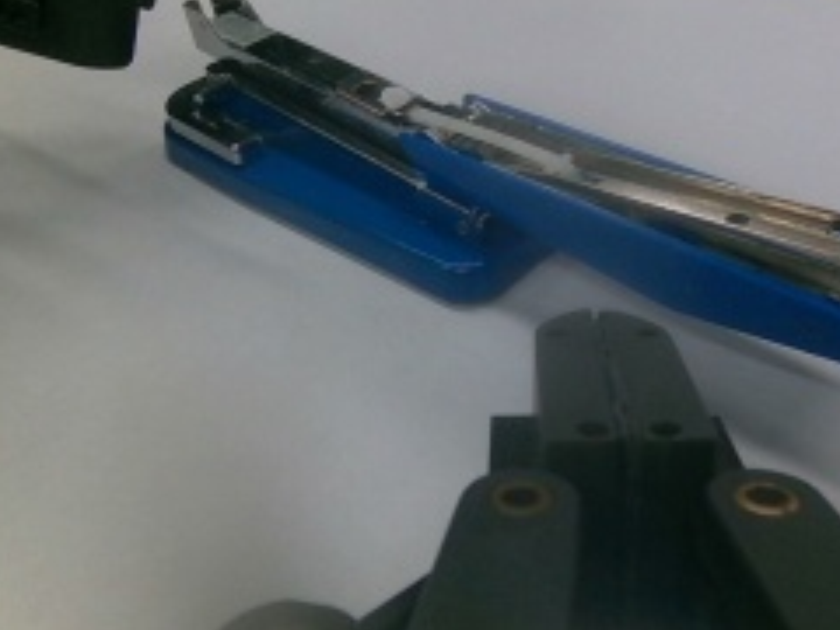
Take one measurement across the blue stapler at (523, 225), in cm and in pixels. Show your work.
True span ≈ 4.1 cm
Edge pixels: (500, 293), (559, 125)
Span in pixels = √((559 − 500)² + (293 − 125)²) = 178 px
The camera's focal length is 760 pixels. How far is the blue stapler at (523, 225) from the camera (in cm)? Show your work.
Depth = focal length × true span ÷ span in pixels = 760 × 4.1 ÷ 178 = 17.5 cm
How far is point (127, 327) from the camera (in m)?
0.182
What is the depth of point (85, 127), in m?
0.253
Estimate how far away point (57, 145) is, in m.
0.245
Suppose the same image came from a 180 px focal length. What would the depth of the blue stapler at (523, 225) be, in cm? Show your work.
Depth = focal length × true span ÷ span in pixels = 180 × 4.1 ÷ 178 = 4.1 cm
